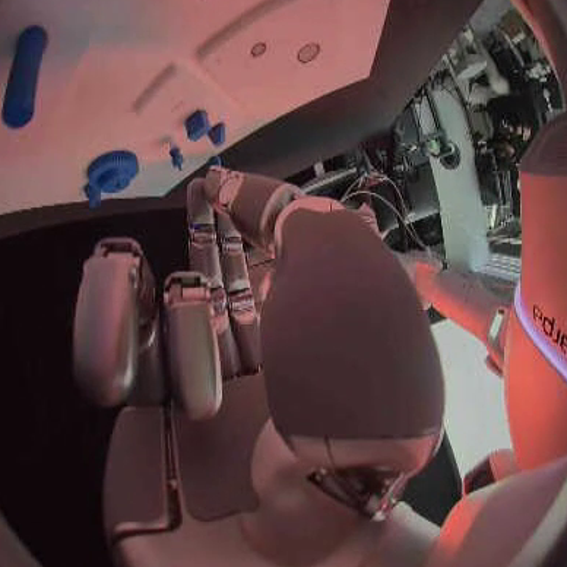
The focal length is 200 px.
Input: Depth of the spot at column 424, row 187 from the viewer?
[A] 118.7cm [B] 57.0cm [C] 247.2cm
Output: A
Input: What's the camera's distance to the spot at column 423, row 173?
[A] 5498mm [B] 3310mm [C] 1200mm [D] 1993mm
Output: C
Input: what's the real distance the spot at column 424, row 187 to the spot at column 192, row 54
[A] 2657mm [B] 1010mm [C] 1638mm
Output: C
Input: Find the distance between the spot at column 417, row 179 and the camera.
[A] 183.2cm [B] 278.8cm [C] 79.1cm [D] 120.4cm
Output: D
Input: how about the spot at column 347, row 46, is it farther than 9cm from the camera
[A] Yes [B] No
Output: A
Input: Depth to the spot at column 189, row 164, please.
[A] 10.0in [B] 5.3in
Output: A
